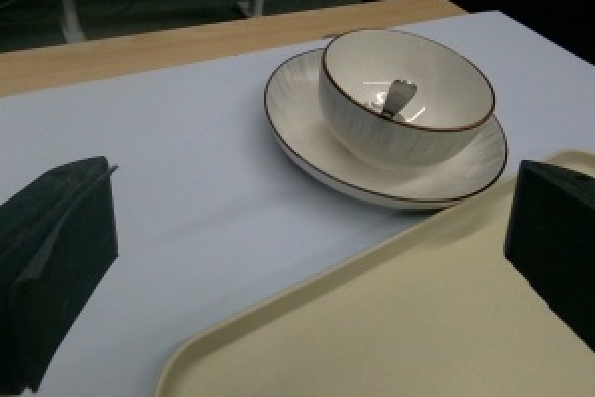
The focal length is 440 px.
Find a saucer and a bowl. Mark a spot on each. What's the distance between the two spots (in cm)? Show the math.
Saucer: pixel (317, 149), depth ≈ 32.4 cm
Bowl: pixel (369, 57), depth ≈ 32.3 cm
Gap in the image plane ≈ 7.9 cm
Depth gap = 32.4 - 32.3 = 0.1 cm
Distance = sqrt(gap in the image plane^2 + depth gap^2) = sqrt(7.9^2 + 0.1^2) = 7.9 cm
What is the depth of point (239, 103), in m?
0.362
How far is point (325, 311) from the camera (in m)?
0.233
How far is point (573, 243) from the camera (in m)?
0.077
